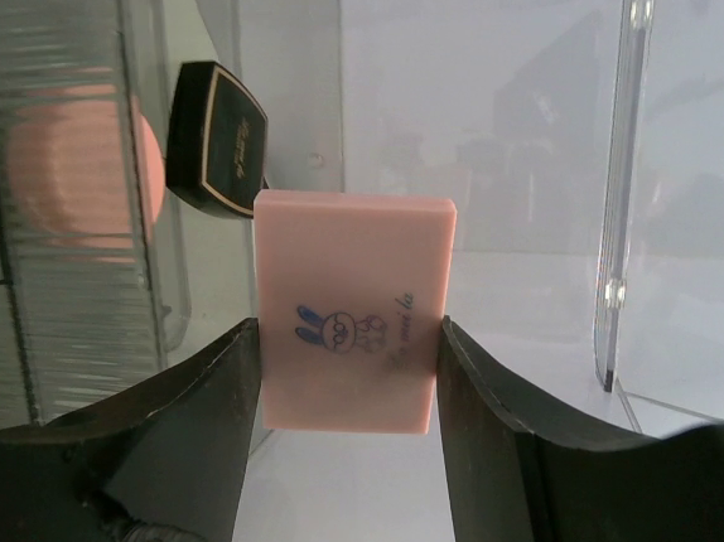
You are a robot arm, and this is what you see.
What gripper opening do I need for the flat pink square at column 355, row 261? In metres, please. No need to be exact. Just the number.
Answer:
0.05
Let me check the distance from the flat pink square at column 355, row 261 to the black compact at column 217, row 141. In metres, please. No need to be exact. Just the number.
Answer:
0.14
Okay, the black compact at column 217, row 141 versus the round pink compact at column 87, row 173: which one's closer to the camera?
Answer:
round pink compact
